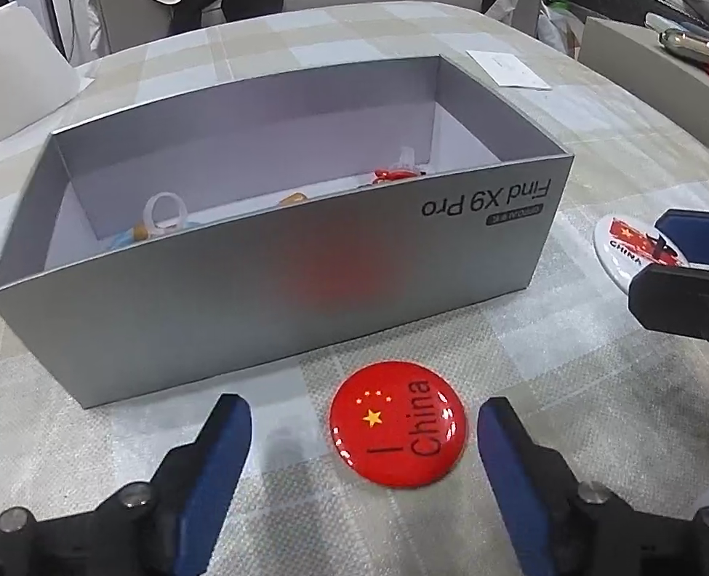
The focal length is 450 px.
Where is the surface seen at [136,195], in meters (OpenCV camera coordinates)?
(-0.100, -0.043, 0.184)

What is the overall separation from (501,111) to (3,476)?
0.234 meters

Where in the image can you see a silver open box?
[289, 267]

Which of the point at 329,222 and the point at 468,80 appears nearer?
the point at 329,222

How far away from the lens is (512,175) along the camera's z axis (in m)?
0.126

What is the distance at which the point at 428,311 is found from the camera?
0.162 metres

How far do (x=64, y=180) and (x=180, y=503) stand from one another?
0.155m

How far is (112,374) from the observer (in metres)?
0.128

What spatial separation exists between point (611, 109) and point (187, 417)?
37.1cm

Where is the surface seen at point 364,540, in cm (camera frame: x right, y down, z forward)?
(0.3, 7.1, 11.2)

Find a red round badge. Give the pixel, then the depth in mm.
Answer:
(398, 434), 127 mm

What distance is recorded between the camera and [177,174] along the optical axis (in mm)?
186

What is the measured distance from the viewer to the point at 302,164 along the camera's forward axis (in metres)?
0.207

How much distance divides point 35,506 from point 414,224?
0.517 ft

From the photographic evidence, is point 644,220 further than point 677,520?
Yes

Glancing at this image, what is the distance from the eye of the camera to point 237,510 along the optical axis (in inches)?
4.64

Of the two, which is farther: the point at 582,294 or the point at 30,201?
the point at 582,294

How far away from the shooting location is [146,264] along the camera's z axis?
0.103 meters

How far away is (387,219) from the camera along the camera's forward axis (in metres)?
0.121
